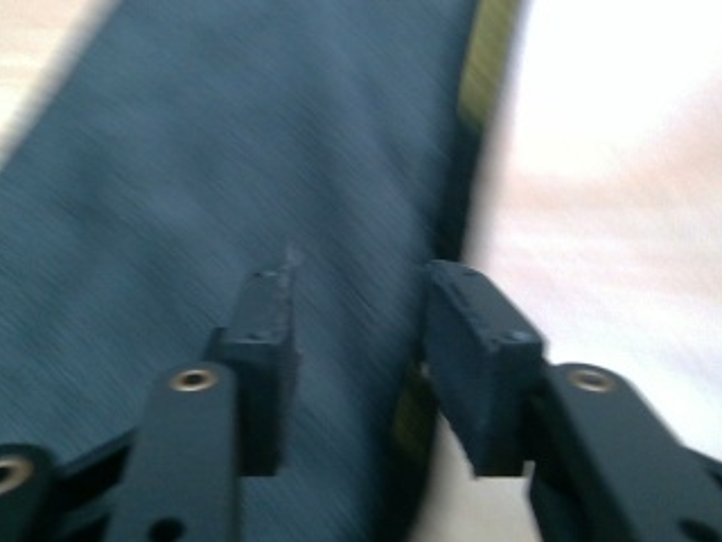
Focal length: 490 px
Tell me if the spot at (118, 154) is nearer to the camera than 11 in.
Yes
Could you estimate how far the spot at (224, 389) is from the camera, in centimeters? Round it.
~7 cm
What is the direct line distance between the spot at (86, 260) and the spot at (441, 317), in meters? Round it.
~0.15 m
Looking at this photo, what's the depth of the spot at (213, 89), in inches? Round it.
~8 in
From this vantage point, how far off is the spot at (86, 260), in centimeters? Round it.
~18 cm
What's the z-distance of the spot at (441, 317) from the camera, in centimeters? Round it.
~9 cm
